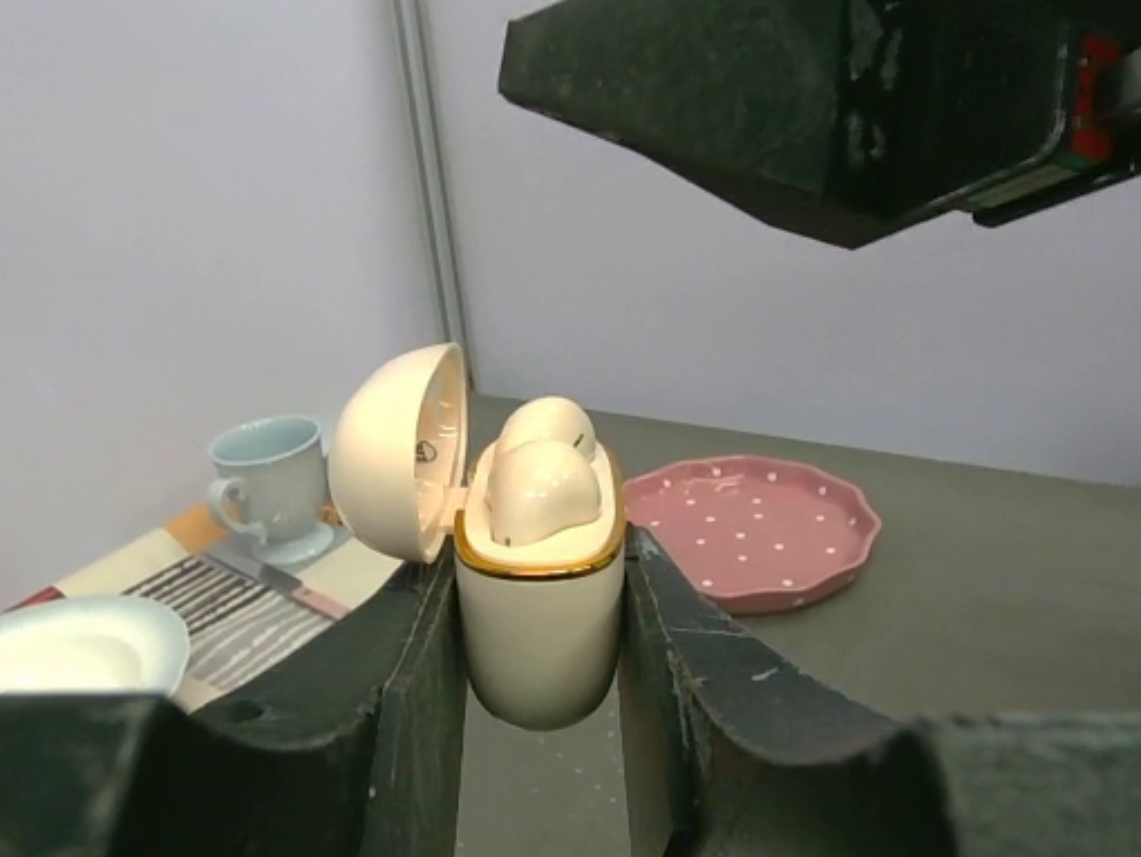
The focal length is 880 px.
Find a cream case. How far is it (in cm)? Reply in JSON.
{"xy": [538, 600], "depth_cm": 10.7}
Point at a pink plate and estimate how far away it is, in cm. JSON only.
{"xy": [772, 535], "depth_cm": 63.0}
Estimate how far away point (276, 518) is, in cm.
65.8
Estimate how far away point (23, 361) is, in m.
0.640
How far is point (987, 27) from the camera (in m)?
0.147
